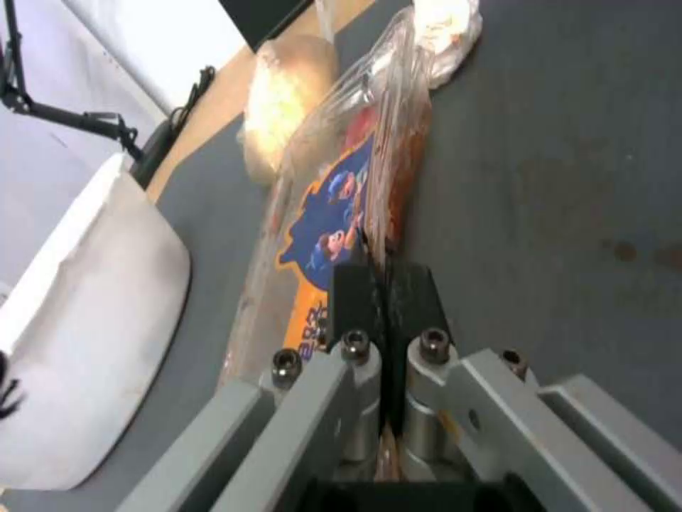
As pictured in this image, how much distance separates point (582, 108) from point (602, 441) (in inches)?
4.78

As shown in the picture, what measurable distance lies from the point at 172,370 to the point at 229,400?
23.3 cm

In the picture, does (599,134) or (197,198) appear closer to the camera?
(599,134)

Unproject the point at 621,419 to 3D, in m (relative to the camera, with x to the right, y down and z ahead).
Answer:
(0.053, 0.024, 0.065)

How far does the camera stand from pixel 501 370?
0.246 feet

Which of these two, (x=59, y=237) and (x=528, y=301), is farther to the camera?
(x=59, y=237)

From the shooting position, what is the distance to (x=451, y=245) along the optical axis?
0.157m

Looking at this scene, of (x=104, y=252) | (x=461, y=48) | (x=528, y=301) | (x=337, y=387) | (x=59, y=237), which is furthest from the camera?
(x=59, y=237)

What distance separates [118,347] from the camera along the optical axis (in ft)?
0.831

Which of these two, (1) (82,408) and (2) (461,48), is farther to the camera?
(1) (82,408)

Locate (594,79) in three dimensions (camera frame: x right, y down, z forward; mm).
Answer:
(108, -57, 147)

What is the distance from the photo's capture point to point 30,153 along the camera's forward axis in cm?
79.4

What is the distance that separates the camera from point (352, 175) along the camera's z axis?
0.553ft

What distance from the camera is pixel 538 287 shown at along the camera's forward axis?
0.125m

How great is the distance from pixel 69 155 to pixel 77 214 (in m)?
0.622

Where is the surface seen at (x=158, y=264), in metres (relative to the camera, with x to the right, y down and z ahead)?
(-0.151, 0.005, 0.284)

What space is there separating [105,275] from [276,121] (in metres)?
0.147

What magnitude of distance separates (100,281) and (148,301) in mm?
37

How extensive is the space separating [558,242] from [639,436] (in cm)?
7.6

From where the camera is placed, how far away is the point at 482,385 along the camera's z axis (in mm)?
72

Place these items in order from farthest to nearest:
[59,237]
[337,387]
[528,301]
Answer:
1. [59,237]
2. [528,301]
3. [337,387]

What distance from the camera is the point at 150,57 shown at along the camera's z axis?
0.824 meters

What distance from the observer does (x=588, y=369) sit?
4.14 inches
